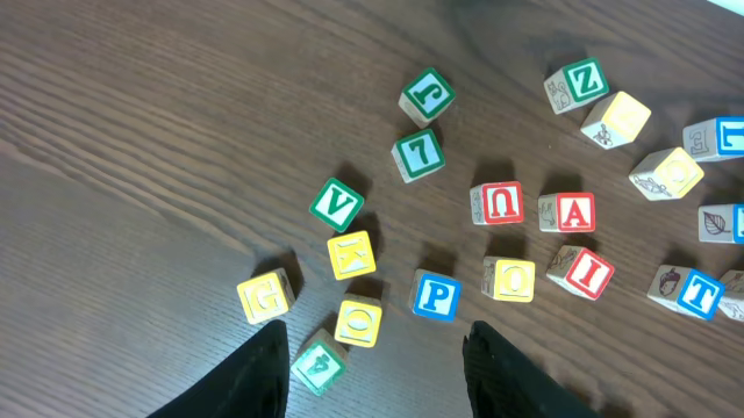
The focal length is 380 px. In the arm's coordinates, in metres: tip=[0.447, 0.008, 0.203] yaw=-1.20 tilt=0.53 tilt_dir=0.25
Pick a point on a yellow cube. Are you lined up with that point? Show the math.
Yellow cube: pixel (350, 247)
Where the gripper would land: (355, 273)
Gap right in the picture ≈ -0.004 m
Gap up in the picture ≈ 0.019 m
Picture right, in the arm's axes = (cos(yaw), sin(yaw)) = (cos(-1.20), sin(-1.20)) = (0.362, -0.932)
Picture up, in the arm's axes = (-sin(yaw), cos(yaw)) = (0.932, 0.362)
Move = gap right * picture right + gap up * picture up = -0.004 * (0.362, -0.932) + 0.019 * (0.932, 0.362) = (0.016, 0.011) m
New position = tip + move = (0.447, 0.008) + (0.016, 0.011) = (0.463, 0.019) m
Length of the move = sqrt(0.016^2 + 0.011^2) = 0.019 m
Lined up (within 0.02 m)? 0.019 < 0.02, so yes
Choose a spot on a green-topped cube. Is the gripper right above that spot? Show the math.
Green-topped cube: pixel (427, 96)
Where the gripper would land: (355, 273)
Gap right in the picture ≈ 0.051 m
Gap up in the picture ≈ 0.130 m
Picture right, in the arm's axes = (cos(yaw), sin(yaw)) = (cos(-1.20), sin(-1.20)) = (0.362, -0.932)
Picture up, in the arm's axes = (-sin(yaw), cos(yaw)) = (0.932, 0.362)
Move = gap right * picture right + gap up * picture up = 0.051 * (0.362, -0.932) + 0.130 * (0.932, 0.362) = (0.140, 0.000) m
New position = tip + move = (0.447, 0.008) + (0.140, 0.000) = (0.587, 0.008) m
Length of the move = sqrt(0.140^2 + 0.000^2) = 0.140 m
Lined up (within 0.02 m)? 0.140 >= 0.02, so no
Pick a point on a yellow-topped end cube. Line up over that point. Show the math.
Yellow-topped end cube: pixel (360, 312)
Where the gripper would land: (355, 273)
Gap right in the picture ≈ 0.003 m
Gap up in the picture ≈ -0.027 m
Picture right, in the arm's axes = (cos(yaw), sin(yaw)) = (cos(-1.20), sin(-1.20)) = (0.362, -0.932)
Picture up, in the arm's axes = (-sin(yaw), cos(yaw)) = (0.932, 0.362)
Move = gap right * picture right + gap up * picture up = 0.003 * (0.362, -0.932) + (-0.027) * (0.932, 0.362) = (-0.024, -0.013) m
New position = tip + move = (0.447, 0.008) + (-0.024, -0.013) = (0.423, -0.005) m
Length of the move = sqrt((-0.024)^2 + (-0.013)^2) = 0.027 m
Lined up before the move (within 0.02 m)? 0.027 >= 0.02, so no
